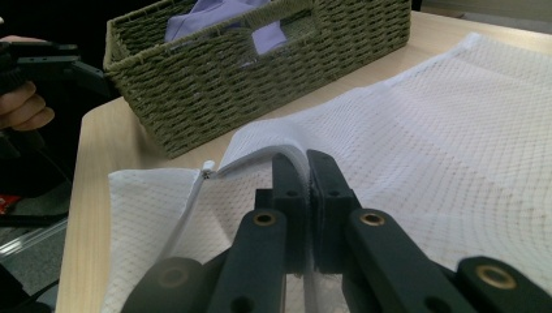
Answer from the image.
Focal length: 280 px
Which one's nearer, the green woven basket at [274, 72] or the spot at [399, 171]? the spot at [399, 171]
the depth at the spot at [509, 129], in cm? 24.9 cm
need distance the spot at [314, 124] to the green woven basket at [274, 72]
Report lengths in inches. 3.2 in
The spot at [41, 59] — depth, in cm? 27.5 cm
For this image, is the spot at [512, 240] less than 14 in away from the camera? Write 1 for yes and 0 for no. 1
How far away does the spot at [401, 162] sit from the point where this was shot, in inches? 9.9 in
